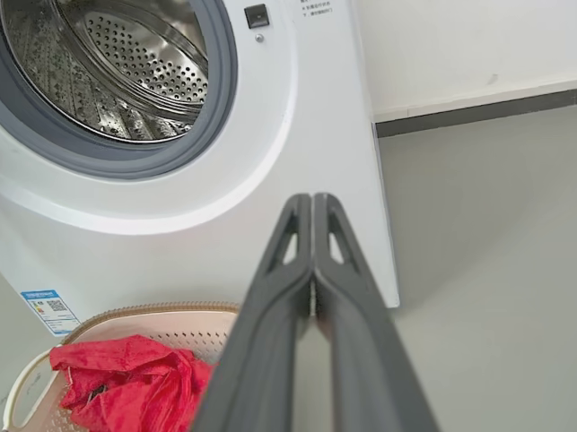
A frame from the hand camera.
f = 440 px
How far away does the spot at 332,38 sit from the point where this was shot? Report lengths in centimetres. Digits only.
43.7

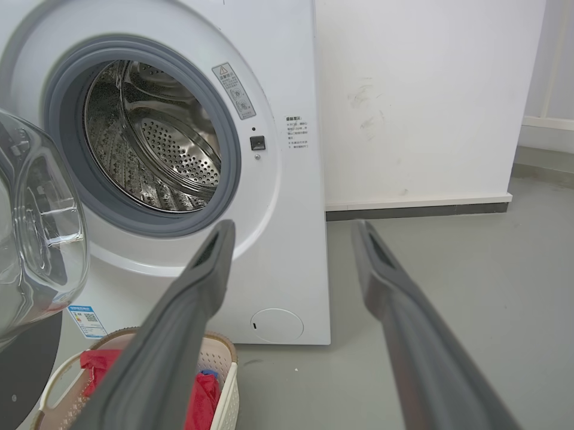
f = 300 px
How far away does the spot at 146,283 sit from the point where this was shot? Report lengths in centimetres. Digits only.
61.4

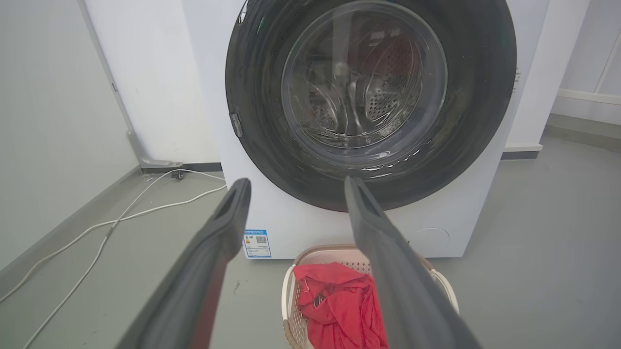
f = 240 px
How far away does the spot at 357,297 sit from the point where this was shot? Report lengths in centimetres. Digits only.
48.7

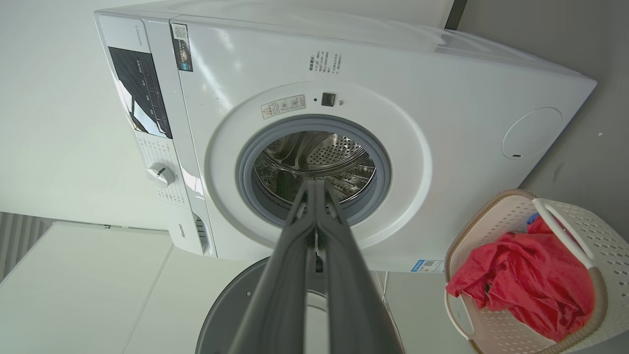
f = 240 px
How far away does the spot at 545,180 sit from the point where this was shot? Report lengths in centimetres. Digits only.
50.3

